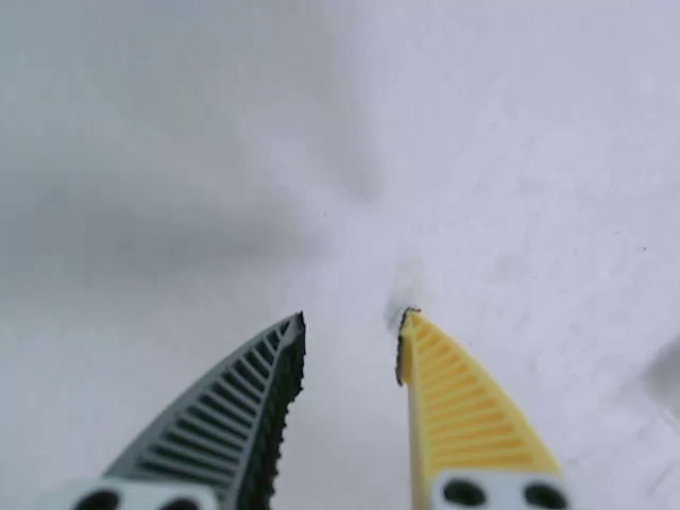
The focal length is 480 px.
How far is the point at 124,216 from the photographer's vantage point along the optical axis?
157 millimetres

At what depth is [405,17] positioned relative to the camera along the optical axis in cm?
13.5

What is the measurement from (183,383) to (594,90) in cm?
16.7

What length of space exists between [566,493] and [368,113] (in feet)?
0.357

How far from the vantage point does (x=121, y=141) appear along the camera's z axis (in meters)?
0.148

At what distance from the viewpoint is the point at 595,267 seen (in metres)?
0.160

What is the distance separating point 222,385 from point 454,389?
0.161ft

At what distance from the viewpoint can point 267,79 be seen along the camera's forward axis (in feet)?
0.464

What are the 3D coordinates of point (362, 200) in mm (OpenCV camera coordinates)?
(6, -17, 153)

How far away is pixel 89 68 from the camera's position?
0.463ft

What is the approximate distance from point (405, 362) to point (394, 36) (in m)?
0.091

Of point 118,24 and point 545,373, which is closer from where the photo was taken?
point 118,24

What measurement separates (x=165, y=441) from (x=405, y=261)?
97 mm

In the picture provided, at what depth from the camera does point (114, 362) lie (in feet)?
0.578

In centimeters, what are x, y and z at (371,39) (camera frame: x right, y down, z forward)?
(0.8, -6.1, 13.7)

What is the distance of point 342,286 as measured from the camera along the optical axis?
16.4cm

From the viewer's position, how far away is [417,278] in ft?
0.532

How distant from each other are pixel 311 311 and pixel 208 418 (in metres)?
0.079

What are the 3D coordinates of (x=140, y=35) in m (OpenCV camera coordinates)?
(-0.058, -0.063, 0.138)
